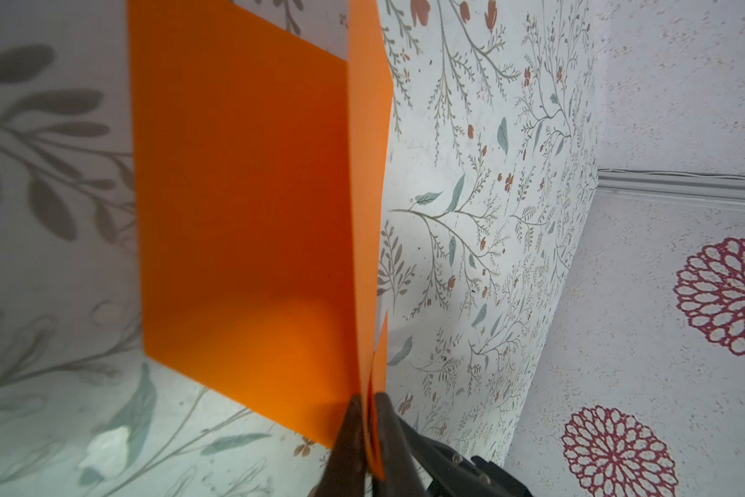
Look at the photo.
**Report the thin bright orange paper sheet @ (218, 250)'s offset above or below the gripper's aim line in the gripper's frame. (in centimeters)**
up by 4.6 cm

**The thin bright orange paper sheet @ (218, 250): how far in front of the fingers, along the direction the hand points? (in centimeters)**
2.1 cm

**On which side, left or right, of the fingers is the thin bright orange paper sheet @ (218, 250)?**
left

